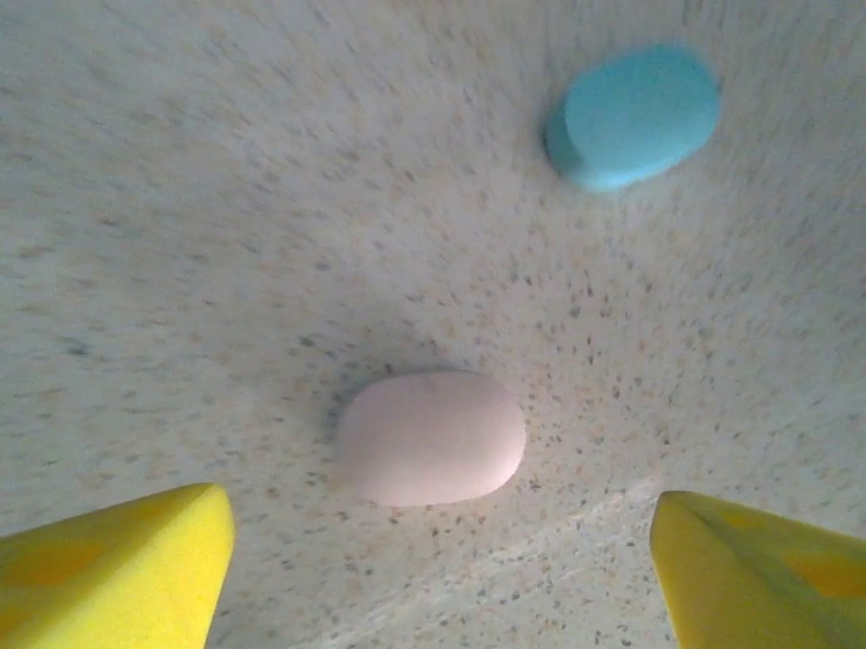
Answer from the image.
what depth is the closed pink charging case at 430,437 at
0.167 m
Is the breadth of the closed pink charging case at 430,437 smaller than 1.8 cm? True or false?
false
